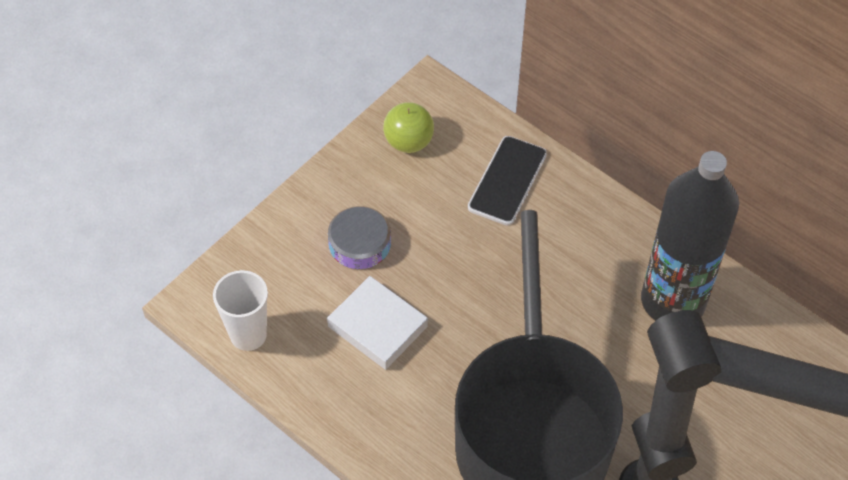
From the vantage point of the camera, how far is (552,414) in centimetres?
184.0

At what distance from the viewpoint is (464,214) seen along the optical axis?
2.01 metres

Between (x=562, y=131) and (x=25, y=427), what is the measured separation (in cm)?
107.5

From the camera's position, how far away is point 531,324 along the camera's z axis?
5.847 ft

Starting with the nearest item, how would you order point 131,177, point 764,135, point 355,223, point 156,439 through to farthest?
point 355,223, point 764,135, point 156,439, point 131,177

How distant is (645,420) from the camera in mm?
1648

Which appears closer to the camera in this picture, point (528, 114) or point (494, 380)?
point (494, 380)

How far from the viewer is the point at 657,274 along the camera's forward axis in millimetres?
1843

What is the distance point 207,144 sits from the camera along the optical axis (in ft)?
9.45

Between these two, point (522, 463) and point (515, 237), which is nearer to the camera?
point (522, 463)

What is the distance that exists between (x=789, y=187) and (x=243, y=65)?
1240 mm

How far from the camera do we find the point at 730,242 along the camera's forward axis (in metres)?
2.42

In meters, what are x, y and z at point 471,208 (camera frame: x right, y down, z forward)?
(0.066, -0.044, 2.007)

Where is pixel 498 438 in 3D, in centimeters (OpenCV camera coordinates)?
(9.3, 24.9, 182.2)

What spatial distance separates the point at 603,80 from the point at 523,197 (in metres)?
0.43

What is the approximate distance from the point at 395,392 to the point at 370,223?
0.24 m

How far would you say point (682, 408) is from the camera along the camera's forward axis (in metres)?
1.53
